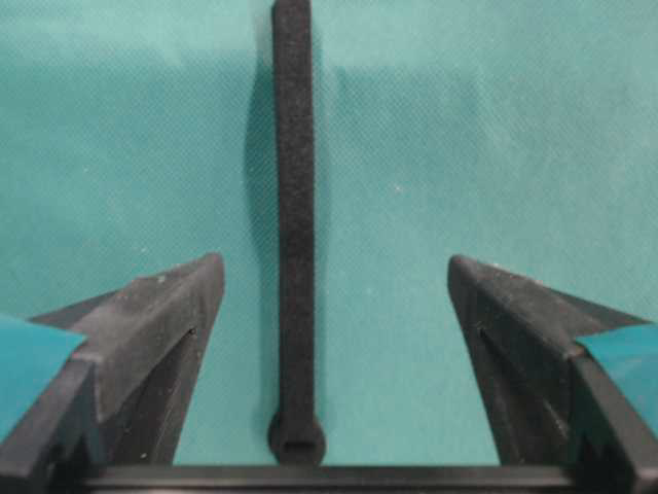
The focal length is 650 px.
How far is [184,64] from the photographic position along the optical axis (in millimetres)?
203

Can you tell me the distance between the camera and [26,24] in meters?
0.203

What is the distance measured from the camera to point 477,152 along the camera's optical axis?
20.1 cm

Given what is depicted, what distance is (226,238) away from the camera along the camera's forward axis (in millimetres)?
203

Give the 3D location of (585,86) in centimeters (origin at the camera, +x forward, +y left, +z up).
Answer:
(20.0, -8.2, 4.8)

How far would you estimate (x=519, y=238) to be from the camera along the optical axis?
20.1cm

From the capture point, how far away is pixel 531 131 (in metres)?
0.200

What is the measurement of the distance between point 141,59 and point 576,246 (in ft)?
0.479

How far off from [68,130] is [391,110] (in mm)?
100

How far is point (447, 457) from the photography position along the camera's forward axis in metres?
0.204

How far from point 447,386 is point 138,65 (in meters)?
0.138

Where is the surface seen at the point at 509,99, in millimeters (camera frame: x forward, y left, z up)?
(201, -59, 44)

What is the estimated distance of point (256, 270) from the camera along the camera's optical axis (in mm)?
204

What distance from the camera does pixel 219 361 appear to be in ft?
0.671

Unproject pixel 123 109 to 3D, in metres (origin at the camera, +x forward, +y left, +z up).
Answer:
(0.203, 0.060, 0.041)

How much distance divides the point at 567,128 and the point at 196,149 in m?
0.114

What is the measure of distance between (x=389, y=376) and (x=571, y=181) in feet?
0.269

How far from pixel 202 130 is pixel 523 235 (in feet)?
0.342
